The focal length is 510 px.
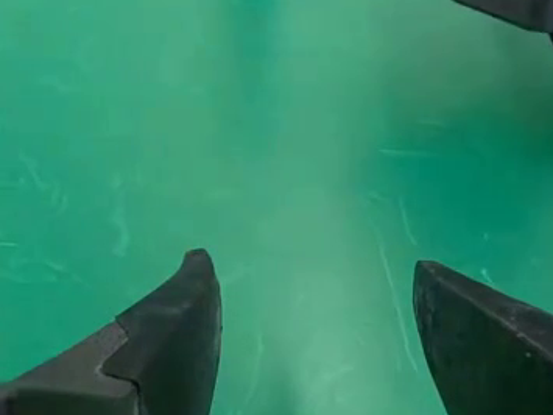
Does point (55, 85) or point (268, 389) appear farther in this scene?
point (55, 85)

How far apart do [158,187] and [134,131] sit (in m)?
0.029

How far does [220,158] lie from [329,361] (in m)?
0.093

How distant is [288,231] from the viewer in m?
0.206

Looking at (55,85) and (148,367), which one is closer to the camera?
(148,367)

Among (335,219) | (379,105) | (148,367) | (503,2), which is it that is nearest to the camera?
(148,367)

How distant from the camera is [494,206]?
224 millimetres

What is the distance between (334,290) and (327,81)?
0.104m

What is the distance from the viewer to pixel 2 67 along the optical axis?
0.731ft

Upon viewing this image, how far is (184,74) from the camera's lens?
0.768 feet

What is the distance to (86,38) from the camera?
9.29 inches

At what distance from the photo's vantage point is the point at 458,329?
8.8cm

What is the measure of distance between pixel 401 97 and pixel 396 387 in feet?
0.439

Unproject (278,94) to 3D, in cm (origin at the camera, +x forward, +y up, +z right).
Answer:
(23.6, 5.3, 0.1)

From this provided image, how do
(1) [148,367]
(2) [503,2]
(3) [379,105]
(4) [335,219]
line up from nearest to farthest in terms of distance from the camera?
(1) [148,367] → (2) [503,2] → (4) [335,219] → (3) [379,105]

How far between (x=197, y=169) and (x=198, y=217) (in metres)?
0.022

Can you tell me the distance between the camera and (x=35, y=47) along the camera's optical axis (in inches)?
9.05

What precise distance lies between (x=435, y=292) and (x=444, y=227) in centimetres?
12.7

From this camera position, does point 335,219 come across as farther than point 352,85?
No

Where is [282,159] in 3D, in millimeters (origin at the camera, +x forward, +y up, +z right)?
(220, 21, 3)

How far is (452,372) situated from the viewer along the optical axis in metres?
0.090

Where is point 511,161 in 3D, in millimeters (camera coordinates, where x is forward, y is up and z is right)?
(236, 22, 110)

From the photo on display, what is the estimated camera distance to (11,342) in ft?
0.571
